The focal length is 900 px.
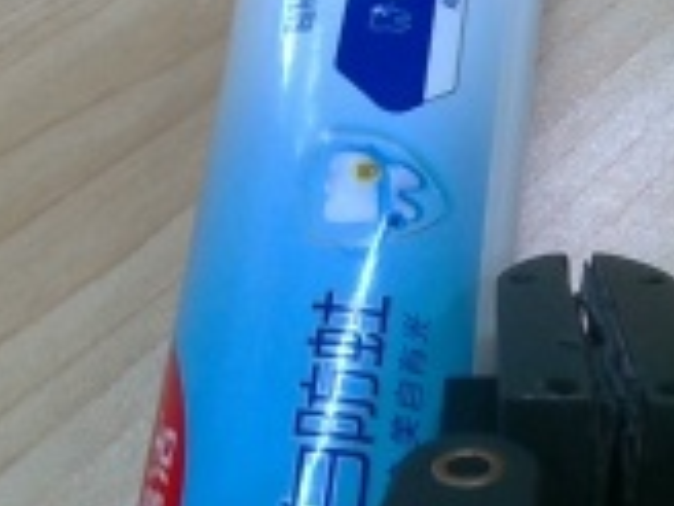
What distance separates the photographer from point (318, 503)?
92 millimetres

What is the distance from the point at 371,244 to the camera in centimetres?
10.3

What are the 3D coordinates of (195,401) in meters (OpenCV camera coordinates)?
(-0.015, 0.016, 0.100)

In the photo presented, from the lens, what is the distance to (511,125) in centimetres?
11.6

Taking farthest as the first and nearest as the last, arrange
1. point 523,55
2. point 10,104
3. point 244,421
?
point 10,104 > point 523,55 > point 244,421

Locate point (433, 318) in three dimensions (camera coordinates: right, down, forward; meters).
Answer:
(0.010, 0.007, 0.095)

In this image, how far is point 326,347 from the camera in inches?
3.87

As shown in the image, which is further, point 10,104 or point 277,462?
point 10,104

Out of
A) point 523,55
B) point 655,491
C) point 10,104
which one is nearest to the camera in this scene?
point 655,491

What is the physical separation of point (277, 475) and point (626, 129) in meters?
0.081

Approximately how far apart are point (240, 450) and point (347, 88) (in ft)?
0.146

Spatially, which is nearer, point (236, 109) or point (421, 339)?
point (421, 339)

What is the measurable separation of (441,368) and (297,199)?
28 millimetres

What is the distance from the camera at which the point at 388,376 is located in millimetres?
94

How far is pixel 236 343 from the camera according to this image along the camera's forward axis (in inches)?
3.96

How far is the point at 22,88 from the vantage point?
15.4 cm

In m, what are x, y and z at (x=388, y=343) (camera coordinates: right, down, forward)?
(0.006, 0.010, 0.096)

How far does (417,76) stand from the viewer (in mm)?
111

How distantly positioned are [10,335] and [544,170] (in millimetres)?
81

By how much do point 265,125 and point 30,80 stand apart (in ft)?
0.192

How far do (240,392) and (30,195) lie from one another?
0.208ft

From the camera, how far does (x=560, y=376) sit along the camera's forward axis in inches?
3.09

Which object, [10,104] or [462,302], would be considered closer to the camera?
[462,302]
